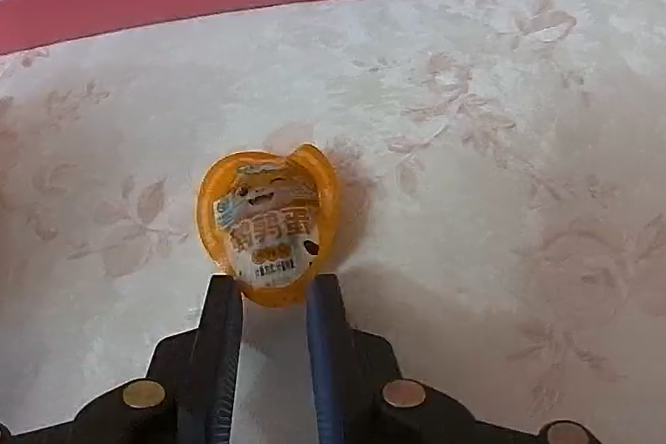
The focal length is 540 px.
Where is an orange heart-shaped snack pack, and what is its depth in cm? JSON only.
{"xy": [270, 218], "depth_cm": 13.2}
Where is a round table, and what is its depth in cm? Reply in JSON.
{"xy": [579, 133], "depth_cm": 14.3}
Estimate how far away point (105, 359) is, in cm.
13.5
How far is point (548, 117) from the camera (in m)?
0.15
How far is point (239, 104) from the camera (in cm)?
17.7
